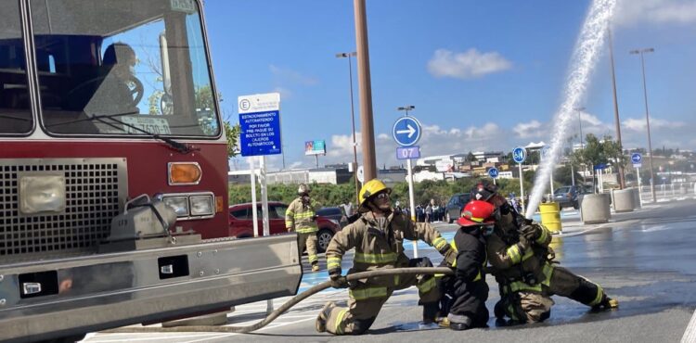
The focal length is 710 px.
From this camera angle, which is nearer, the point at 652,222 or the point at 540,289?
the point at 540,289

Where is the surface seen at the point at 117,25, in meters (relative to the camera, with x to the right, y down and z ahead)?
(-1.52, -0.96, 4.70)

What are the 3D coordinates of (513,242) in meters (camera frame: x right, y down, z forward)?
(1.64, 0.70, 7.07)

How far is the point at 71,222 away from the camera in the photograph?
165 inches

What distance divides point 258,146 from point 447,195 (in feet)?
151

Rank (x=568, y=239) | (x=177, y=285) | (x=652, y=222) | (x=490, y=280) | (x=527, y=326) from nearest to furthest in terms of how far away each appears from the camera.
(x=177, y=285) < (x=527, y=326) < (x=490, y=280) < (x=568, y=239) < (x=652, y=222)

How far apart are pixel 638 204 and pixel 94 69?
34.4 m

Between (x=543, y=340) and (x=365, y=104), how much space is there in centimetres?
519

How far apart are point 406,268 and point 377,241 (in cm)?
42

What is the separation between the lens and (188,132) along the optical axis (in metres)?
4.92

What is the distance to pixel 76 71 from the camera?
447cm

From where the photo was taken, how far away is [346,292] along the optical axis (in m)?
10.7

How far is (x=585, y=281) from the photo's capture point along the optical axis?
7188 mm

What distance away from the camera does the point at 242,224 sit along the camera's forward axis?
20969 millimetres

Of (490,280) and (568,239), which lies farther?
(568,239)

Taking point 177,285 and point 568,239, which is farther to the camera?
point 568,239

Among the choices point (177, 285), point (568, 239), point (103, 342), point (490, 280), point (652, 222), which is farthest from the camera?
point (652, 222)

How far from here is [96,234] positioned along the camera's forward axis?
4.31 metres

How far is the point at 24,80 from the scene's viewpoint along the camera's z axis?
4.14m

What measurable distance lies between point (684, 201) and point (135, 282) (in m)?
40.7

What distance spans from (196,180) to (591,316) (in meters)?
4.22

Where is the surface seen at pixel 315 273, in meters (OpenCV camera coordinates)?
(-0.65, 2.03, 14.15)

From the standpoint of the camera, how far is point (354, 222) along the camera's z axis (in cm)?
710
